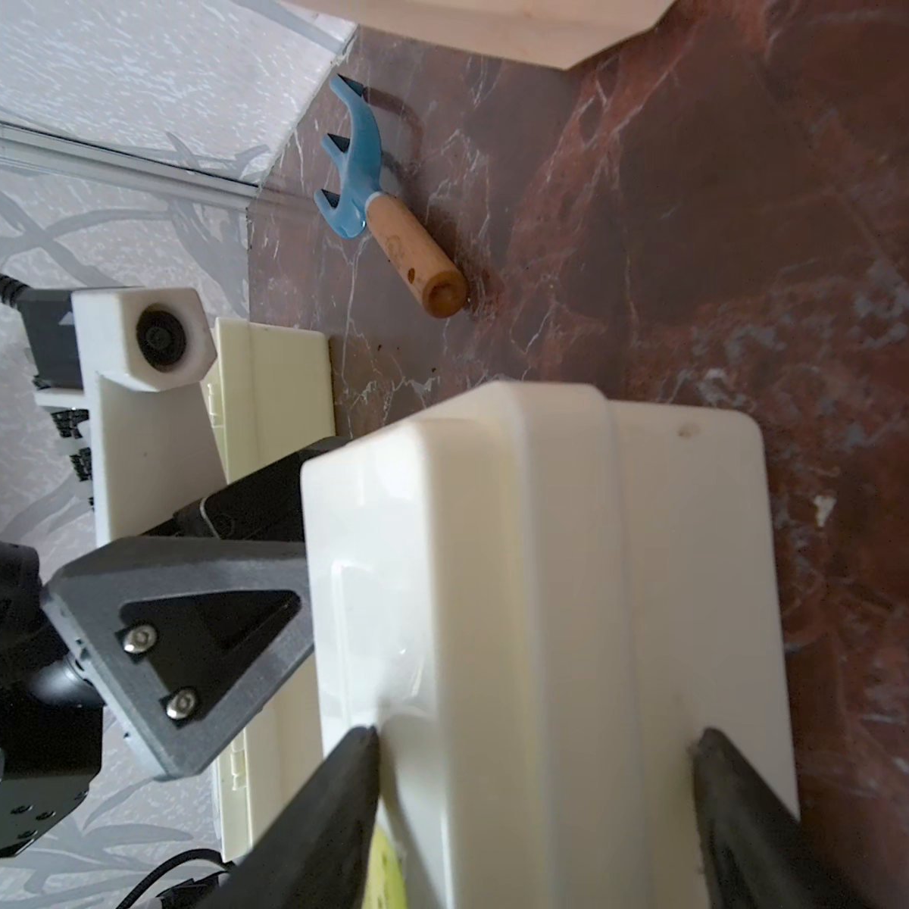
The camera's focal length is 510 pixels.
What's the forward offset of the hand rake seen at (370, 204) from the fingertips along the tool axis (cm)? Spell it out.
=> Twenty-two centimetres
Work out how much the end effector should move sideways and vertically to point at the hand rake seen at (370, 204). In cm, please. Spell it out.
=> Left by eight centimetres, up by eight centimetres
